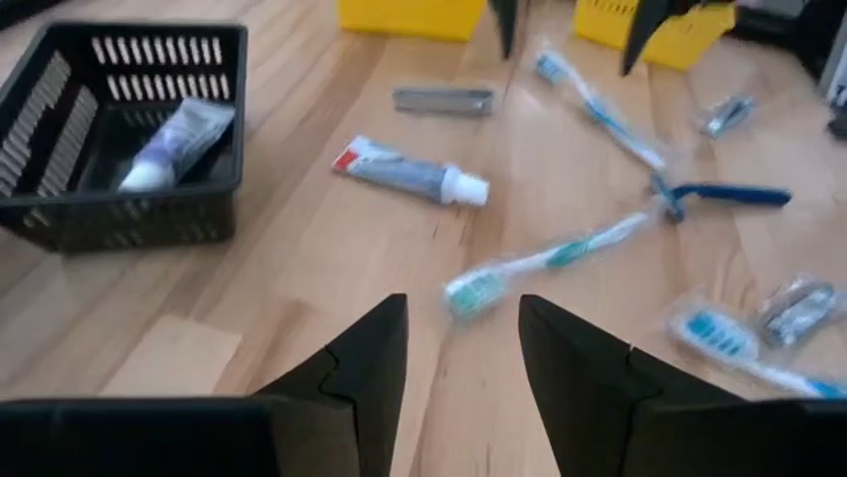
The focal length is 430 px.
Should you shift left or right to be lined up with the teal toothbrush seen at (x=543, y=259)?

right

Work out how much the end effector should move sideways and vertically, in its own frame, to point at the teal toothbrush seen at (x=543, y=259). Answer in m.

0.056 right / 0.038 down

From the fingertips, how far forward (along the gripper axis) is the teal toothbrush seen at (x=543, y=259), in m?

0.133

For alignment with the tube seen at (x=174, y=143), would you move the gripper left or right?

left

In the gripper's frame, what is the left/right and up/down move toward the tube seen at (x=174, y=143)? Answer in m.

0.156 left / 0.025 up

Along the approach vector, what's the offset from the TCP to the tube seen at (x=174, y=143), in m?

0.152

